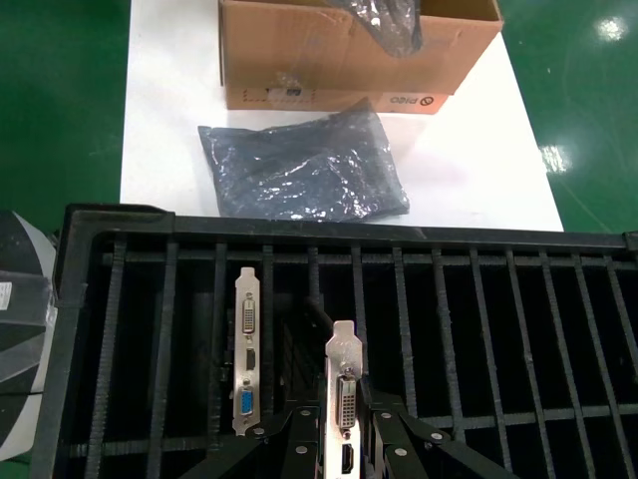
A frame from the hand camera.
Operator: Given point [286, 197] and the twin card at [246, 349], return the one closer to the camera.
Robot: The twin card at [246, 349].
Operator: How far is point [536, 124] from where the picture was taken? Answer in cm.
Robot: 160.9cm.
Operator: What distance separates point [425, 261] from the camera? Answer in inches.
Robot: 14.3in.
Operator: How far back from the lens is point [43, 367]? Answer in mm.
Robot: 759mm.
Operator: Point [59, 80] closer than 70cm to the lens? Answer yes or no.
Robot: No.
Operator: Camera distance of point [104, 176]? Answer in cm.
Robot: 117.6cm.
